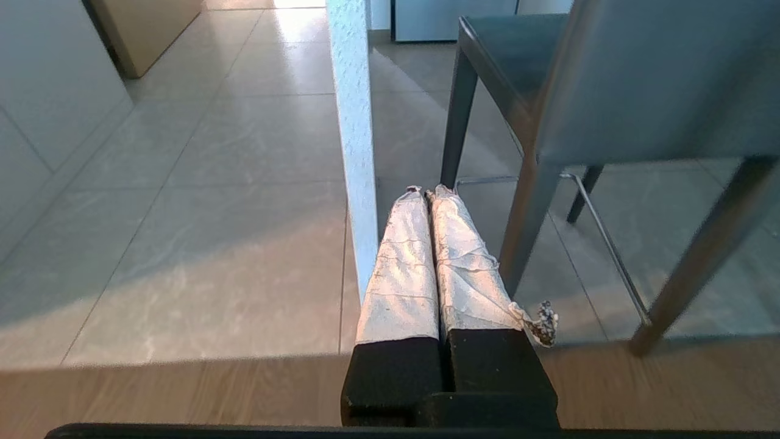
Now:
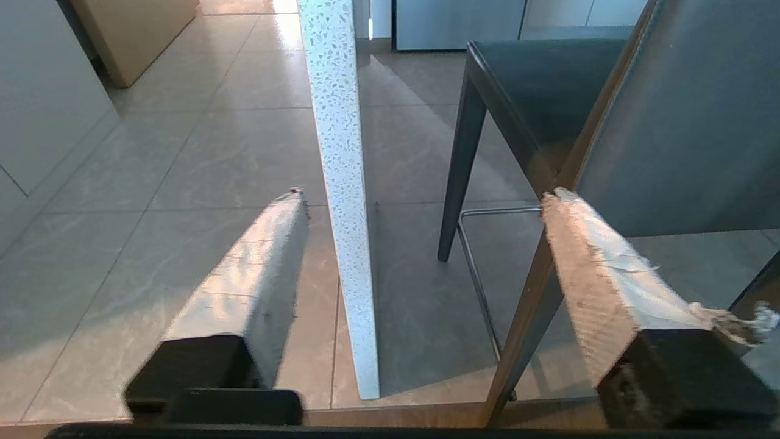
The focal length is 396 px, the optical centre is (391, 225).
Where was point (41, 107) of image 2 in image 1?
[64, 92]
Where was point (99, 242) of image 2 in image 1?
[121, 215]
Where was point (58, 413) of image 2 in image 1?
[94, 358]
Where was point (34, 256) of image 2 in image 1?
[61, 228]
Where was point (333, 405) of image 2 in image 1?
[341, 349]
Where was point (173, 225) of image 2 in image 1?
[189, 199]
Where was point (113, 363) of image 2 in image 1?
[139, 317]
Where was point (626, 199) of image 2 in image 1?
[582, 123]
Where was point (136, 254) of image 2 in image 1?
[155, 225]
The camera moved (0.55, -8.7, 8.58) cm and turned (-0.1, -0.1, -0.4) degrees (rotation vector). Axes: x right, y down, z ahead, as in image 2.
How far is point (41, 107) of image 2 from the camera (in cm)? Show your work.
In image 1: (64, 92)
Lens distortion: small
Corrected for the turn = (64, 92) rotated by (0.1, 0.1, 0.4) degrees = (66, 89)
Disparity in x = 66 - 41 = 25 px
Pixels from centre = 66 - 391 = -325 px
Depth = (focal length * move right - pixels from centre * move ahead) / disparity = (396 * 0.55 - (-325) * 8.58) / 25 = (217.8 - (-2788.5)) / 25 = 3006.3 / 25 = 120.3 cm
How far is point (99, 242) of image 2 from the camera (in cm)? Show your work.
In image 1: (121, 215)
Lens distortion: small
Corrected for the turn = (121, 215) rotated by (0.1, 0.1, 0.4) degrees = (122, 212)
Disparity in y = 212 - 242 = -30 px
Pixels from centre = 212 - 225 = -13 px
Depth = (focal length * move down - pixels from centre * move ahead) / disparity = (396 * (-8.7) - (-13) * 8.58) / (-30) = (-3445.2 - (-111.54)) / (-30) = -3333.66 / (-30) = 111.1 cm
